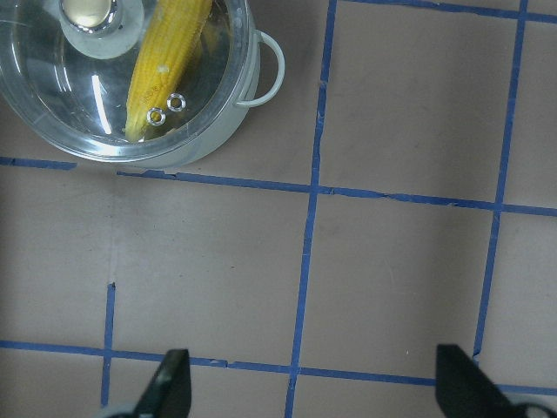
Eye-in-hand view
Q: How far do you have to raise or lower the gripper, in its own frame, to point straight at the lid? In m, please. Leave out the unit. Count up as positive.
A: +0.185
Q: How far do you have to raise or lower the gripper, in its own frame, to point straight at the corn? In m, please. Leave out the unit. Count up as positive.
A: +0.198
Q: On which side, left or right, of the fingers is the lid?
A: left
